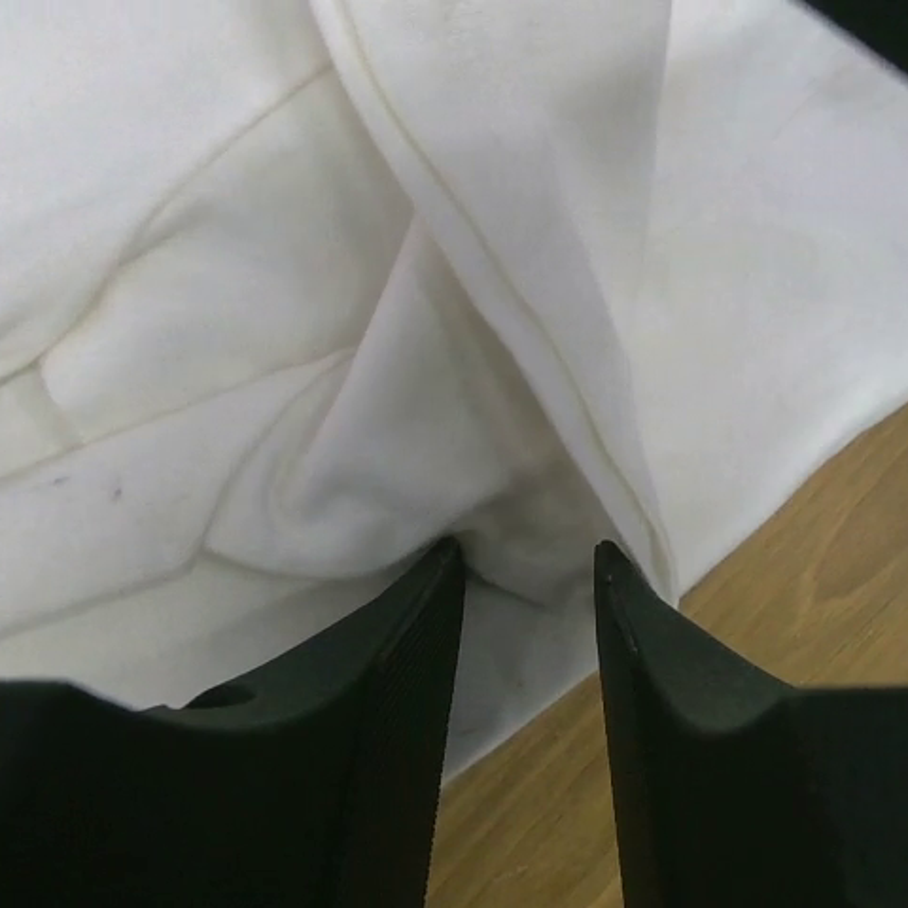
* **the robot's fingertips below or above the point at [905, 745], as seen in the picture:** above
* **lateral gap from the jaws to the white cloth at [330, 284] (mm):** left: 33
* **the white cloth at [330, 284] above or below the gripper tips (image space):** above
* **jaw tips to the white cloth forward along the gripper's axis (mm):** 27
